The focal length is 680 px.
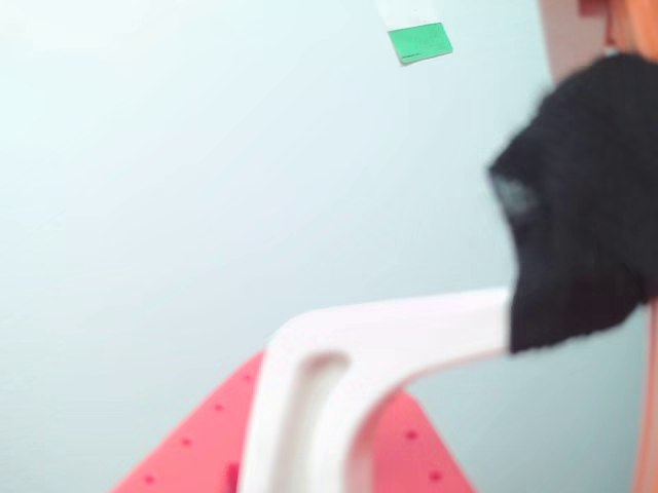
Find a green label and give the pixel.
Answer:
(421, 41)

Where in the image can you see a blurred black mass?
(587, 205)

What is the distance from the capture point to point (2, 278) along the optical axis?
1.399 feet
